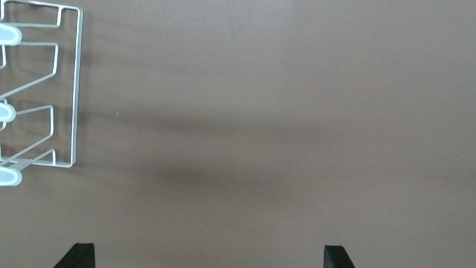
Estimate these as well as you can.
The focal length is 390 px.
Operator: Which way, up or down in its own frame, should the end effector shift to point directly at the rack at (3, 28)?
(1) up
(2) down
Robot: (1)
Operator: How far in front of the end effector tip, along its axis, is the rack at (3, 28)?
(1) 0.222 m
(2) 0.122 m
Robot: (1)
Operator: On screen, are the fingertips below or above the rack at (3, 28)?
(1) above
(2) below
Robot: (2)
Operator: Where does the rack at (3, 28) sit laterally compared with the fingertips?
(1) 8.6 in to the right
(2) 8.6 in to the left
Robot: (2)
